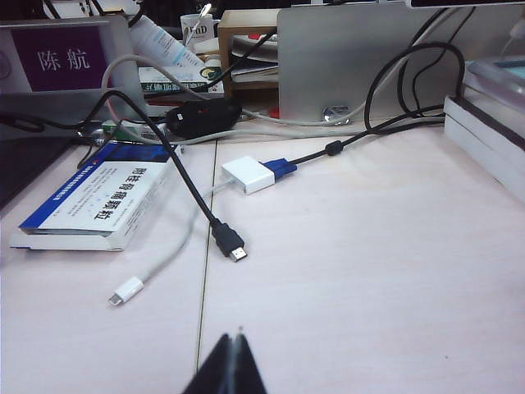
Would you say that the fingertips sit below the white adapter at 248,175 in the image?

yes

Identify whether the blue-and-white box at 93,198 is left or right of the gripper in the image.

left

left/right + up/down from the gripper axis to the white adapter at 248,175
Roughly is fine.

2 cm left; 10 cm down

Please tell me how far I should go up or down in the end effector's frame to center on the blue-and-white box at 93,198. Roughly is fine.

10 cm down

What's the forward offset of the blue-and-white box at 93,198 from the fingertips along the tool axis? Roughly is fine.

26 cm

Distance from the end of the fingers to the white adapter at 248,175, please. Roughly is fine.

33 cm

